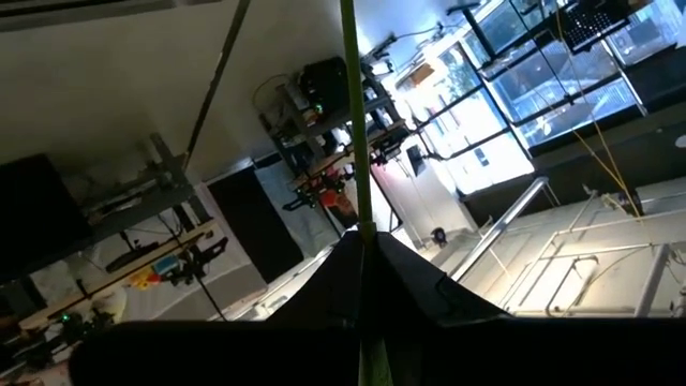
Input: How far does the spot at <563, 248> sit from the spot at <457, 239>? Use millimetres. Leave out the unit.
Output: 1799
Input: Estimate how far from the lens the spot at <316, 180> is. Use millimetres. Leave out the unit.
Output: 3597
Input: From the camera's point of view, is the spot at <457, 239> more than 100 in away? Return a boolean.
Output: true
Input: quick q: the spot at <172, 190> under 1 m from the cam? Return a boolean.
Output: false
